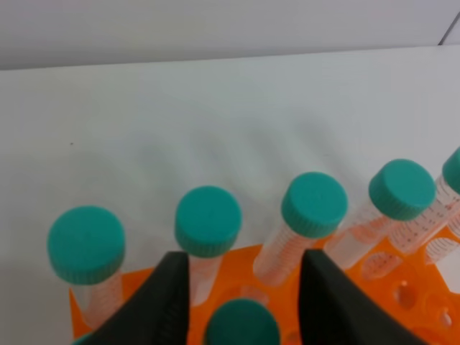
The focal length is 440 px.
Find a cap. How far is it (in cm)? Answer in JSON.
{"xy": [87, 236], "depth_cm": 12.0}
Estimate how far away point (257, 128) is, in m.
0.301
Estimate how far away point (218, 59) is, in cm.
33.3
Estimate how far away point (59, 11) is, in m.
0.272
